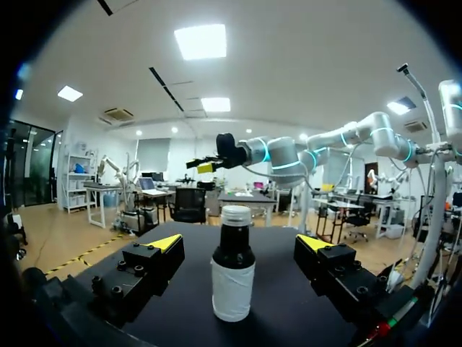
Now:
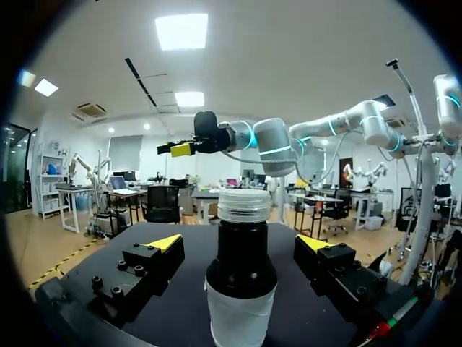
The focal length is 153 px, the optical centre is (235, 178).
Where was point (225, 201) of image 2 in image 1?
[224, 213]
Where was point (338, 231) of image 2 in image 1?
[358, 238]
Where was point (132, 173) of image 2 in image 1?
[160, 174]
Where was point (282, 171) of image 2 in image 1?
[291, 184]
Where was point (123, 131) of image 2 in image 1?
[151, 134]
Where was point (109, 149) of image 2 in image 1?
[137, 150]
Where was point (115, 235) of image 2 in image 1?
[141, 232]
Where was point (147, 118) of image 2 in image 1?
[175, 122]
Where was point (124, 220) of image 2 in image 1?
[151, 219]
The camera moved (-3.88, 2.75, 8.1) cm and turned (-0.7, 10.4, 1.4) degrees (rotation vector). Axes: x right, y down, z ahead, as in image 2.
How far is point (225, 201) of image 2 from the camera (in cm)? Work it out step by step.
Same point in image 1: (224, 213)
Lens distortion: small
Without the rotation = (224, 213) rotated by (0.7, -10.4, -1.4) degrees = (196, 213)
Disparity in x = 196 - 225 = -29 px
Pixels from centre = 196 - 235 = -39 px
Depth = (focal length · move right - pixels from centre · move ahead) / disparity = (153 · (-3.88) - (-39) · 8.1) / (-29) = (-593.64 - (-315.9)) / (-29) = -277.74 / (-29) = 9.6 cm
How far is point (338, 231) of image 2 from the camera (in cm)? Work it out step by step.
Same point in image 1: (358, 238)
Lens distortion: too large to triangulate
Depth ≈ 244.6 cm
